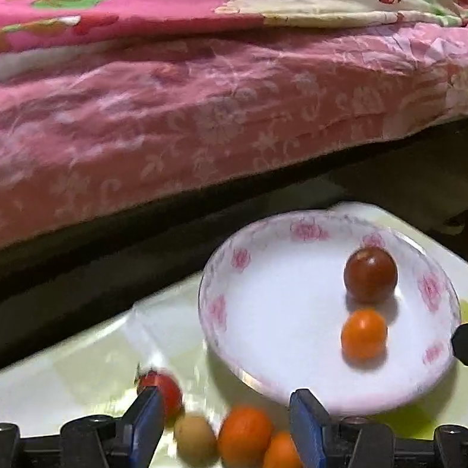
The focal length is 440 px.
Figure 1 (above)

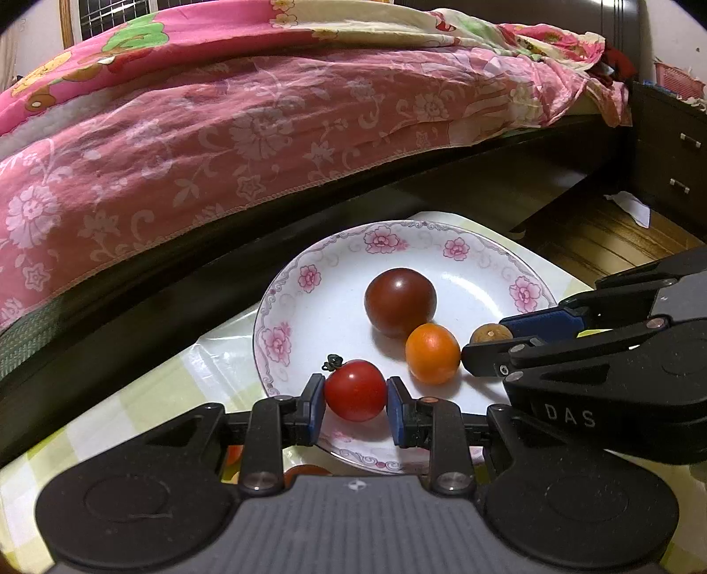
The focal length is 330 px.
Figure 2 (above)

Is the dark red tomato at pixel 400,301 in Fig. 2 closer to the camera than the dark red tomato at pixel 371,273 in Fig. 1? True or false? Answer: True.
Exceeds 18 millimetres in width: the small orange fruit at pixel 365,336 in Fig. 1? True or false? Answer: True.
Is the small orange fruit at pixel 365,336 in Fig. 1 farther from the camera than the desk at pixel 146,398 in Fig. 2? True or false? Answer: True.
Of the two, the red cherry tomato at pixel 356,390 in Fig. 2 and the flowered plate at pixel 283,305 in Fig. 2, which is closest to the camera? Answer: red cherry tomato
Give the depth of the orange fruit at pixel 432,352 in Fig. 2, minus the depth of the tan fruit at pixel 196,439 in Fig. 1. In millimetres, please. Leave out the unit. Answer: -71
